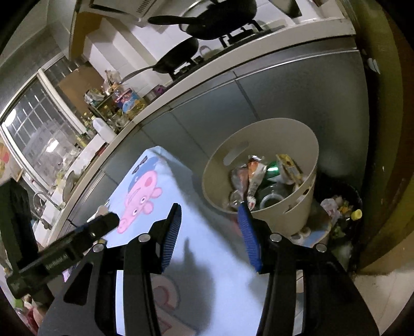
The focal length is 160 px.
In camera coordinates, the green can @ [272, 172] has a depth of 28.6 centimetres.
The scene depth at the beige round trash bin @ [298, 145] is 26.9 centimetres.
Of the two, the spot at [141, 172] and the spot at [295, 207], the farther is the spot at [141, 172].
In this image, the depth of the spot at [253, 79] is roughly 37.9 centimetres.
The real-world distance between the beige round trash bin @ [298, 145] and the spot at [295, 207] is approximately 13.2 centimetres.
Along the camera's viewing axis, the spot at [307, 205] is 22.7 centimetres out.
